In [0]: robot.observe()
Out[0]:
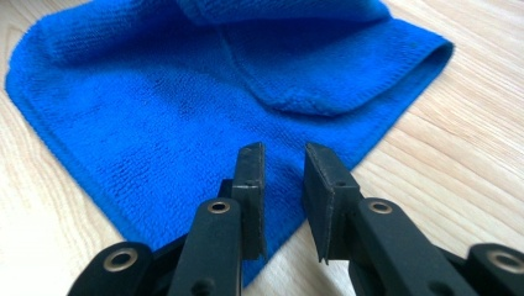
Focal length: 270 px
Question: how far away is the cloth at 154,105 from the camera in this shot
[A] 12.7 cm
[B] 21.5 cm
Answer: [A]

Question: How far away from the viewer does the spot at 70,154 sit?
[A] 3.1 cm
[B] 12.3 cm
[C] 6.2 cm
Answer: [B]

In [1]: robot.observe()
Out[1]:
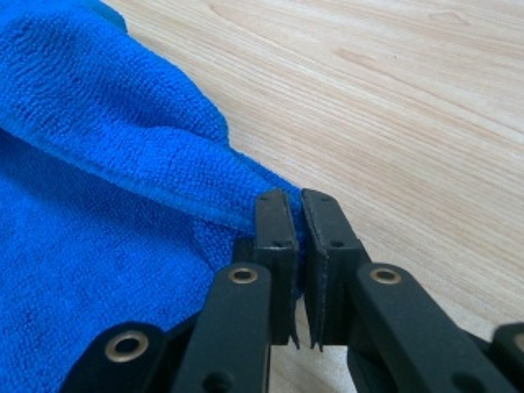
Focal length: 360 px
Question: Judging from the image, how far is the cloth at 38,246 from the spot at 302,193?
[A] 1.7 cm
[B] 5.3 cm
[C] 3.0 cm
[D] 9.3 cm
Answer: [D]

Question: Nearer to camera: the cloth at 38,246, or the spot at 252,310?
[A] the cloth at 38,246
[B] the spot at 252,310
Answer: [B]

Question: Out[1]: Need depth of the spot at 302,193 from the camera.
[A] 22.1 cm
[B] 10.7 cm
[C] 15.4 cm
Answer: [B]

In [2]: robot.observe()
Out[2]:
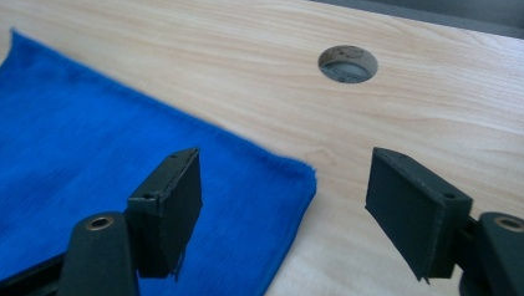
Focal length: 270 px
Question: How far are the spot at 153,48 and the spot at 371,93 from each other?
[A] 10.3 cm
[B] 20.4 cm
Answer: [B]

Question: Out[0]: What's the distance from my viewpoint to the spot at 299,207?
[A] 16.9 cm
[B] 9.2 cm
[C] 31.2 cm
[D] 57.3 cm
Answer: [B]

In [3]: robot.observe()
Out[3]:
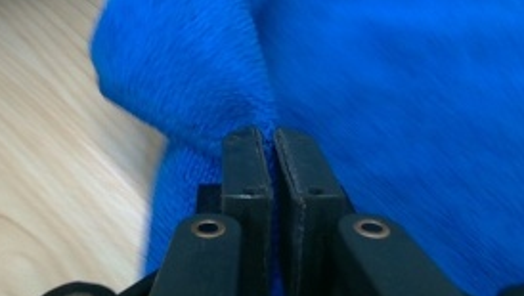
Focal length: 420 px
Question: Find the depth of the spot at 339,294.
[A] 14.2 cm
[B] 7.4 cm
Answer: [B]

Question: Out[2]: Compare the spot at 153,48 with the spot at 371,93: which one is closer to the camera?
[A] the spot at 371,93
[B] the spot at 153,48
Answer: [A]

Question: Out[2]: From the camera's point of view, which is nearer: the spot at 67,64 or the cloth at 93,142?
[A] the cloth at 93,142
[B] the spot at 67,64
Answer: [A]

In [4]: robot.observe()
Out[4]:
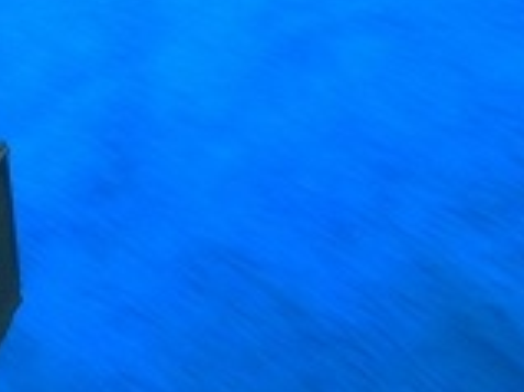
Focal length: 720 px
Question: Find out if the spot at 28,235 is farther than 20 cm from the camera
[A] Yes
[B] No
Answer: [B]

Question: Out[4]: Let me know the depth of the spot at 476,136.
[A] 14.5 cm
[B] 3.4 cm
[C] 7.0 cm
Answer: [A]

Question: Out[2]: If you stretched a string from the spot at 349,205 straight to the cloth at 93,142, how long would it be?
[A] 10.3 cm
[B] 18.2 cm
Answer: [B]

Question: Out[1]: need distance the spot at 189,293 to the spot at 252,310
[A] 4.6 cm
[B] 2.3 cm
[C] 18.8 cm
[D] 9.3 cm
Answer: [A]

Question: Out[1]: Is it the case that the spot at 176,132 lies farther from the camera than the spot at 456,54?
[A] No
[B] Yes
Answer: [A]

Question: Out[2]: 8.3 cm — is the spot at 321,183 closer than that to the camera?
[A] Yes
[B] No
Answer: [B]

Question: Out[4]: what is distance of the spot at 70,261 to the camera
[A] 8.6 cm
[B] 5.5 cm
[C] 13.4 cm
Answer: [C]

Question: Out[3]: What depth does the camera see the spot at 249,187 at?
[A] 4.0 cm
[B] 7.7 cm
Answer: [B]

